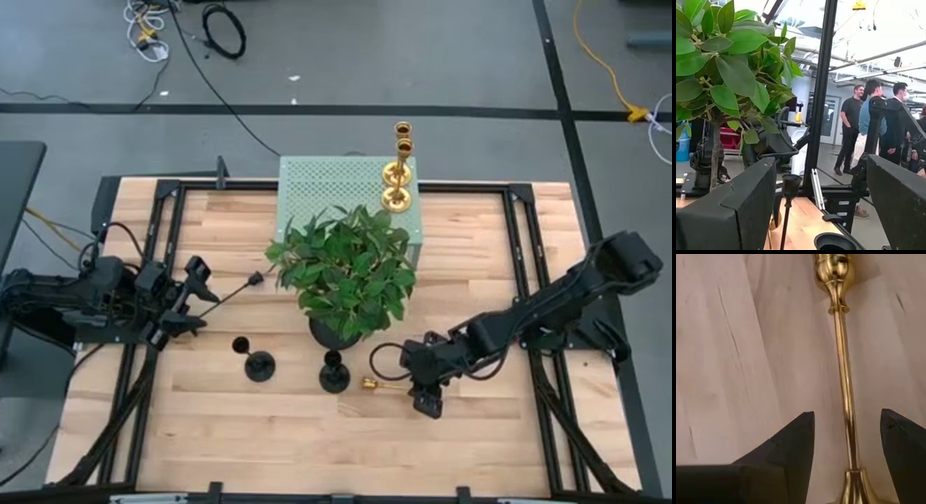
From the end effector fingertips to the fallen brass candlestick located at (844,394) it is 0.023 m.
